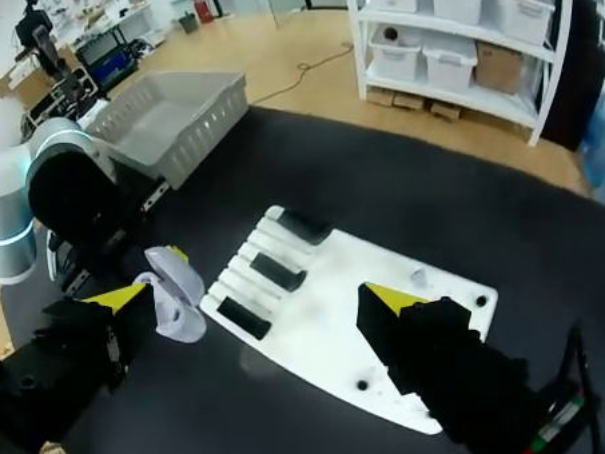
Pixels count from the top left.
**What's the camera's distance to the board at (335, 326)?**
About 272 millimeters

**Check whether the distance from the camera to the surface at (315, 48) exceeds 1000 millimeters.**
Yes

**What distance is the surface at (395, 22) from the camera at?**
About 1086 millimeters

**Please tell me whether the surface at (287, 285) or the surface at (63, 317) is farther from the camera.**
The surface at (287, 285)

